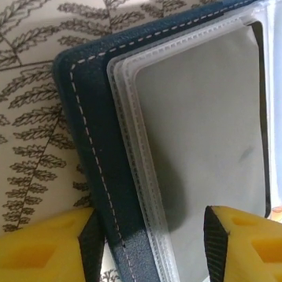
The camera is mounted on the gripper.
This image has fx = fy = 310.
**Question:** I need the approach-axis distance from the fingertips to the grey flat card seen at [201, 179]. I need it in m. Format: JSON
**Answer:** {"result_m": 0.013}

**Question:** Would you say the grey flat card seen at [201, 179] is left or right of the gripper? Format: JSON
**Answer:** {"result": "right"}

